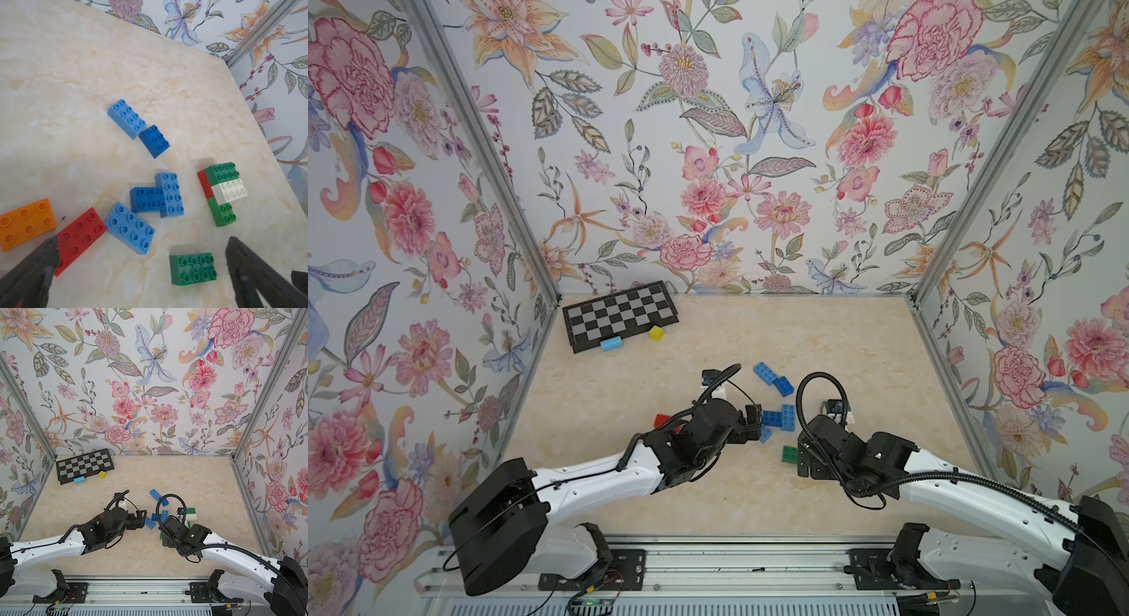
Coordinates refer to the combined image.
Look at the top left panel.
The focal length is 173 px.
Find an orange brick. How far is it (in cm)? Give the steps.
Pixel: (25, 224)
Opposite edges: (19, 208), (30, 239)
Span in pixels = √((30 - 19)² + (239 - 208)²) = 33 px
Physical span ≈ 3.1 cm
Depth = focal length × physical span / span in pixels = 173 × 3.1 / 33 = 16.3 cm
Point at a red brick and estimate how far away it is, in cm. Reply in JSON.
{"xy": [80, 240], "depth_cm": 18.4}
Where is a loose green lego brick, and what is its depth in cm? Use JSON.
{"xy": [193, 269], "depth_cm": 22.6}
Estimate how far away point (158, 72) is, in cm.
42.2
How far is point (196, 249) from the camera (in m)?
0.263
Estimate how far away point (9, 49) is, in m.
0.265
